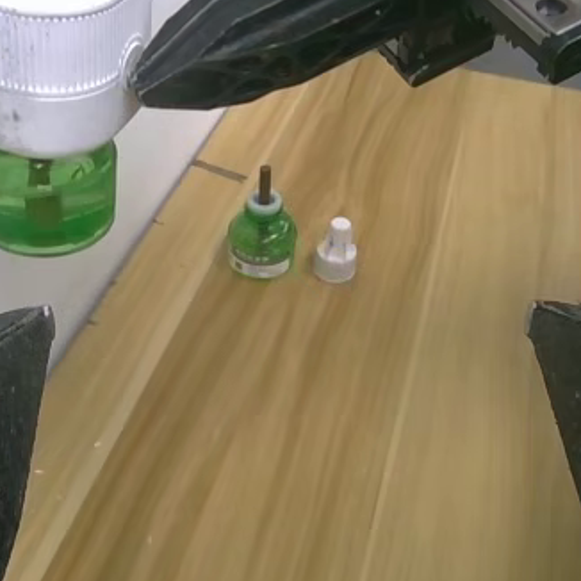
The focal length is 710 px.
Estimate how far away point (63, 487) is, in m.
0.372
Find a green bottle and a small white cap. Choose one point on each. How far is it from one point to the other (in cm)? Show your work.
Green bottle: at (262, 232), depth ≈ 43.7 cm
Small white cap: at (334, 264), depth ≈ 44.3 cm
Difference across the image ≈ 4.9 cm
Depth difference = 44.3 - 43.7 = 0.6 cm
Distance = √(difference across the image² + depth difference²) = √(4.9² + 0.6²) = 4.9 cm
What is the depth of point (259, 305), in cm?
44.5
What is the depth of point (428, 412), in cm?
38.2
